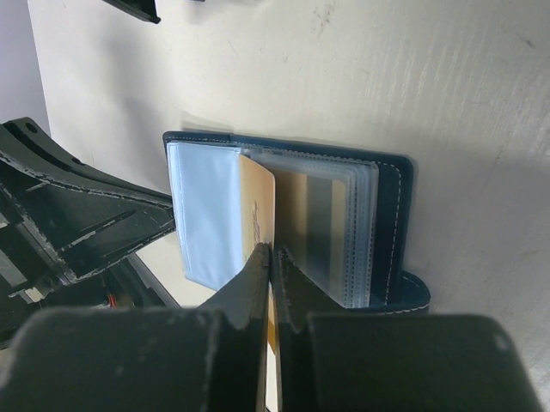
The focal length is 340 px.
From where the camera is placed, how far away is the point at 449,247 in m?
0.113

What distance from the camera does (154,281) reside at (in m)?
0.331

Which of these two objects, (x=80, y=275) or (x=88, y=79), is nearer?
(x=80, y=275)

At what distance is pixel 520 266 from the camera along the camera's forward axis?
0.324 ft

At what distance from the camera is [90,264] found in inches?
8.42

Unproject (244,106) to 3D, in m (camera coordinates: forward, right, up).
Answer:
(0.171, -0.016, 0.053)

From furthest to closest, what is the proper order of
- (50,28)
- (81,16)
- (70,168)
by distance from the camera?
(50,28) > (81,16) > (70,168)

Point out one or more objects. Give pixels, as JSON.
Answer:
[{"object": "clear sleeves", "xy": [343, 233]}]

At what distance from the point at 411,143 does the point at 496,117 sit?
26mm

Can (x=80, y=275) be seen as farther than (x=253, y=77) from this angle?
Yes

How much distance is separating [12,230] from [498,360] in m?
0.237

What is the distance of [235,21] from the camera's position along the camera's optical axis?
0.161m

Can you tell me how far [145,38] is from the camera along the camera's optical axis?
22.7cm

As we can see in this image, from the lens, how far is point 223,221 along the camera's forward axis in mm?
197

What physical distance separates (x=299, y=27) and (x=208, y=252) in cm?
13.7

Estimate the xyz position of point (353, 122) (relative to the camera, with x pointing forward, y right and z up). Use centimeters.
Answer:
(12.8, 3.0, 3.4)

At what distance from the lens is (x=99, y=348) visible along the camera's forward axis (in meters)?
0.032

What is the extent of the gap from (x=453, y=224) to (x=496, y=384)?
0.090 meters
